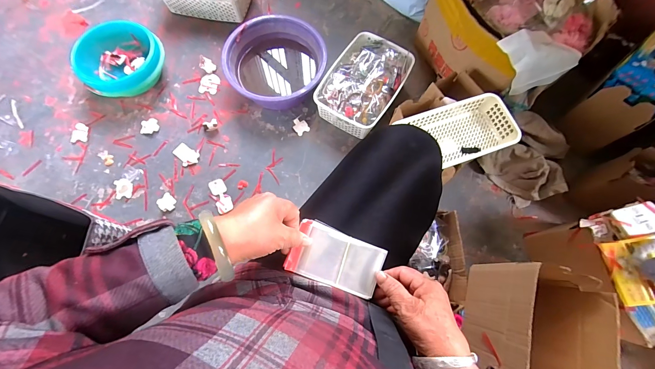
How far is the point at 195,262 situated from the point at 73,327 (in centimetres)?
9.7

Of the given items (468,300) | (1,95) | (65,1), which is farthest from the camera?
(65,1)

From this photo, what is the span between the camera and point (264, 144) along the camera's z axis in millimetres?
853

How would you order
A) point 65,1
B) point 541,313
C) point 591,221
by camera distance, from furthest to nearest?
point 65,1 → point 591,221 → point 541,313

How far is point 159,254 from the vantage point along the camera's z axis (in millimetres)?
250

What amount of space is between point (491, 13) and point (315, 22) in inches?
21.44

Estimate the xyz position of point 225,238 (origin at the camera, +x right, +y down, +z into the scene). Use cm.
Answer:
(-9.7, 5.1, 27.6)

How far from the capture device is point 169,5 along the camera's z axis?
0.952 m

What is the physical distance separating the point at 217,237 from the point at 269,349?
0.133 m

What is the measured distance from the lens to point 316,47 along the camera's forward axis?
852 millimetres

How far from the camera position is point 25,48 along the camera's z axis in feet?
3.093

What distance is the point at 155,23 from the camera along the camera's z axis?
0.973 m

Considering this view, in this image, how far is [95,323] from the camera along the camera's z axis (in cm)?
23.6

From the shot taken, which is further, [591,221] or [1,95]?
[1,95]

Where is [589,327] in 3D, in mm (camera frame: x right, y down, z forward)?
(371, 203, 410)

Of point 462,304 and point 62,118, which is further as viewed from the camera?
point 62,118

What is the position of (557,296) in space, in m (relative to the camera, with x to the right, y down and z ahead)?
(0.373, 0.182, 0.468)

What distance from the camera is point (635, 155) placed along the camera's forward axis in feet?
2.235

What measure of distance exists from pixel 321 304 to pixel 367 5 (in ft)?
3.472

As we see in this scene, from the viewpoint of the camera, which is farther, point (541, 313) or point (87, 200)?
point (87, 200)

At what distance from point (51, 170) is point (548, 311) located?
3.975ft

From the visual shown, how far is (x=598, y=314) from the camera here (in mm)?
402

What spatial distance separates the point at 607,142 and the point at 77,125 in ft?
4.925
